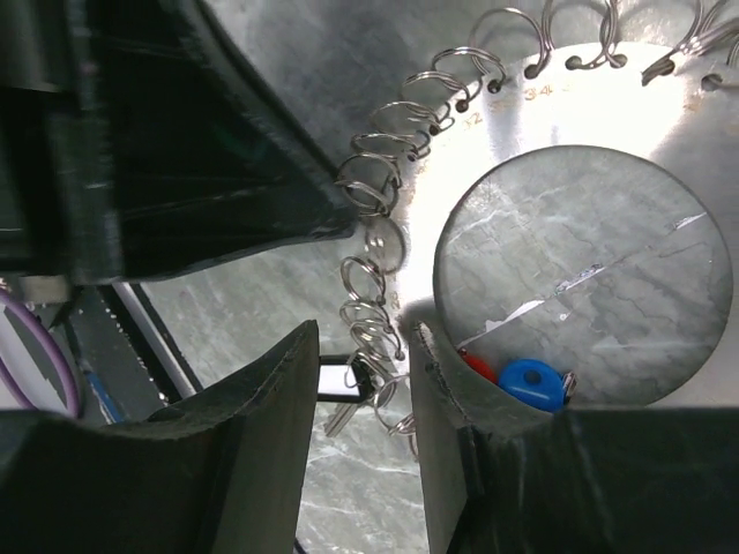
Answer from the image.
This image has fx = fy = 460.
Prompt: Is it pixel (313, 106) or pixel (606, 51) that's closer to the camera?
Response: pixel (606, 51)

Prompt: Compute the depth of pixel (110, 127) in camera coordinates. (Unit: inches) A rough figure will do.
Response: 4

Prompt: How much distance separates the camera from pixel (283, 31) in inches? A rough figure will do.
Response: 7

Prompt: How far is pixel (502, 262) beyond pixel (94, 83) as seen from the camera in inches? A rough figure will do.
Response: 3

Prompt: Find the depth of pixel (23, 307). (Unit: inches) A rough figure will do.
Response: 12

